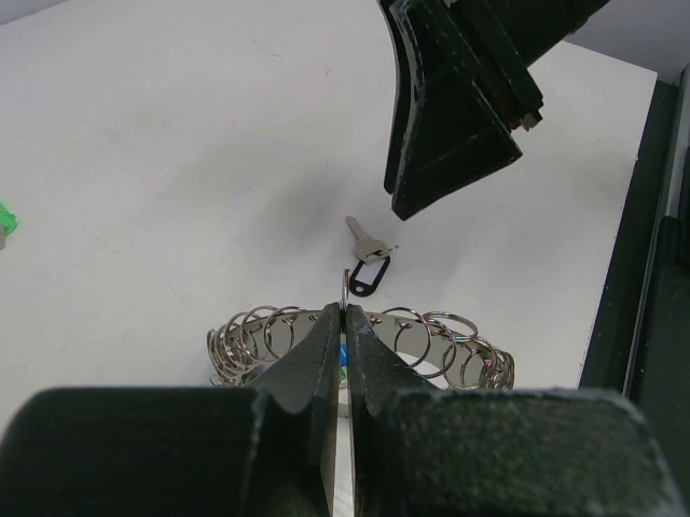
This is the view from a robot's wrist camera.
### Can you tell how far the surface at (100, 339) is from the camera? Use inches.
10.9 inches

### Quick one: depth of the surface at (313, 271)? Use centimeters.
32.4 centimeters

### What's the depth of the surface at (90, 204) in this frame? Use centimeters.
34.5 centimeters

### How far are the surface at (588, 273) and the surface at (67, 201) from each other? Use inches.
17.1 inches

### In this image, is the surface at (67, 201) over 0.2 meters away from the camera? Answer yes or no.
yes

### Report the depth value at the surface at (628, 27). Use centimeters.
59.2 centimeters

